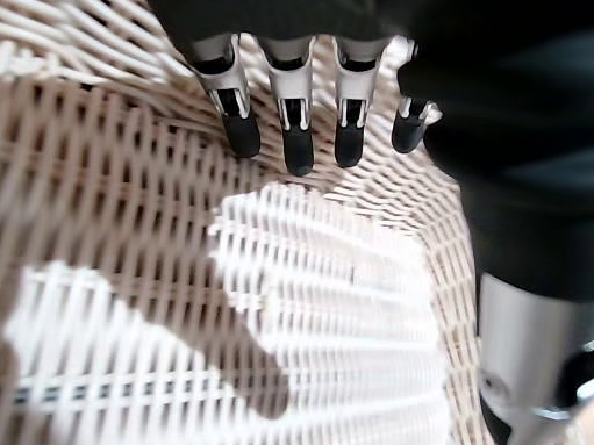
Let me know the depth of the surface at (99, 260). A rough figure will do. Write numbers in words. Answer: eleven centimetres
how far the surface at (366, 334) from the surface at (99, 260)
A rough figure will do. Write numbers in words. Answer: fourteen centimetres
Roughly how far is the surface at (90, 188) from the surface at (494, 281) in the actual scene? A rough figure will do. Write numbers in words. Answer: twelve centimetres
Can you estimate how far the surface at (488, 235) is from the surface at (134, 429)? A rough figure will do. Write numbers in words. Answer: eleven centimetres
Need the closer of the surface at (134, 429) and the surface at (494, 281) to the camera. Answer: the surface at (494, 281)
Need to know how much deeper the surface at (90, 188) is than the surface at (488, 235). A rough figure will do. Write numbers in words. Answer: six centimetres
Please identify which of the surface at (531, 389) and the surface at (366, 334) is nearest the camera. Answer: the surface at (531, 389)
